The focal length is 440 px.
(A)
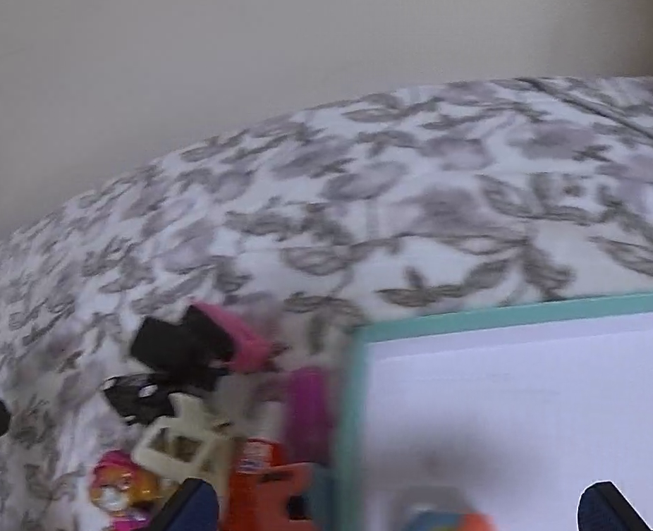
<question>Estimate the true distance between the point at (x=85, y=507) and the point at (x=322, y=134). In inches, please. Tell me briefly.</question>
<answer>Approximately 15.0 inches.</answer>
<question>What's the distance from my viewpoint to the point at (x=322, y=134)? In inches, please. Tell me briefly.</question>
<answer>16.5 inches or so.</answer>
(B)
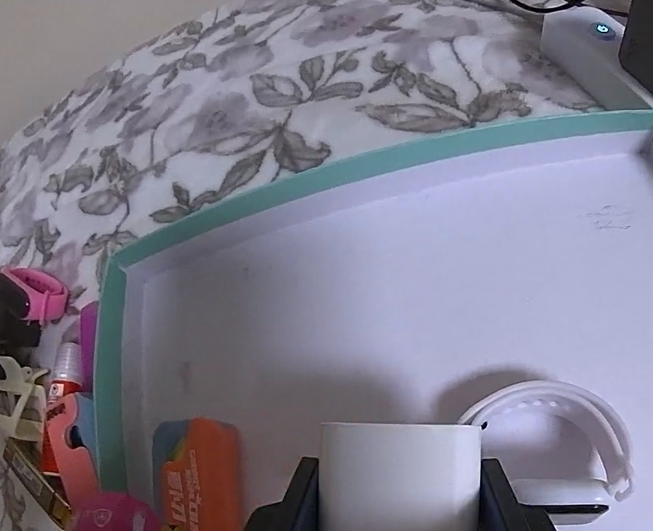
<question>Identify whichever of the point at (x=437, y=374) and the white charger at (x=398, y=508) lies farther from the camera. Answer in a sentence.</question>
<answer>The farther one is the point at (x=437, y=374).</answer>
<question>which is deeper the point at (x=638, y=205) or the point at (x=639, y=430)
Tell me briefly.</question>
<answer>The point at (x=638, y=205).</answer>
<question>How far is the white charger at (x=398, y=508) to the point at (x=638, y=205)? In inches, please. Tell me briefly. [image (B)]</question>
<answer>Roughly 7.0 inches in a straight line.</answer>
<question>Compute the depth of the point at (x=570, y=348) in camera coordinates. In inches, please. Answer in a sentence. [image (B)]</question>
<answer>The camera is 5.9 inches from the point at (x=570, y=348).</answer>
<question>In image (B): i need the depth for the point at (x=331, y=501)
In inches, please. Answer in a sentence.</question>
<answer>The camera is 3.7 inches from the point at (x=331, y=501).</answer>
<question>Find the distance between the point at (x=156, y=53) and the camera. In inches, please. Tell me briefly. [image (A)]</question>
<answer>17.8 inches, roughly.</answer>
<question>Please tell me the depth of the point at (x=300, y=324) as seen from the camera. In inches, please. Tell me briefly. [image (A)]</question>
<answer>Maybe 10.7 inches.</answer>
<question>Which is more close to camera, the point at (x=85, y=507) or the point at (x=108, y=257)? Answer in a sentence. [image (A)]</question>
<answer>The point at (x=85, y=507) is nearer.</answer>
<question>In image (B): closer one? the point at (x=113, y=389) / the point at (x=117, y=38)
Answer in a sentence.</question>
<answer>The point at (x=113, y=389) is closer to the camera.</answer>
